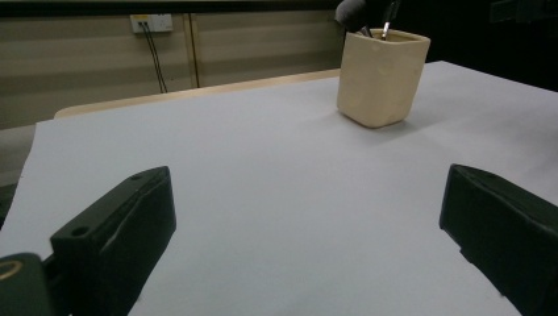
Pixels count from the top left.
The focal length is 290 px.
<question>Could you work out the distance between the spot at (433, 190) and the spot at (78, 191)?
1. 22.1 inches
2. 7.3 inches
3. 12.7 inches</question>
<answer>3.</answer>
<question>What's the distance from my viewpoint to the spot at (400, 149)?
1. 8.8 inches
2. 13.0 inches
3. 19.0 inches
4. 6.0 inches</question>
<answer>2.</answer>
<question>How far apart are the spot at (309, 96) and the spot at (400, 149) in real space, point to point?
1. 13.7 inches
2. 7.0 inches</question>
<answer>2.</answer>
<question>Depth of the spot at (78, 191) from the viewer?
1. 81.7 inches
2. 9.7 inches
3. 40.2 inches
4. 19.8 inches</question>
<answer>2.</answer>
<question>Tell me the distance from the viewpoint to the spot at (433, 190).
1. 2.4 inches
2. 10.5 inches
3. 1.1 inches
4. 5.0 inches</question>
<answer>2.</answer>
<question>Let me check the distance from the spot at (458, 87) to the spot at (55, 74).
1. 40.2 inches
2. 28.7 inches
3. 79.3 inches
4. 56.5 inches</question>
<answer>4.</answer>
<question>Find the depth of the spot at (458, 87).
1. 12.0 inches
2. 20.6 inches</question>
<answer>2.</answer>
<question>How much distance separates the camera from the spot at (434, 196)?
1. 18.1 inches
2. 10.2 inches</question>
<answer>2.</answer>
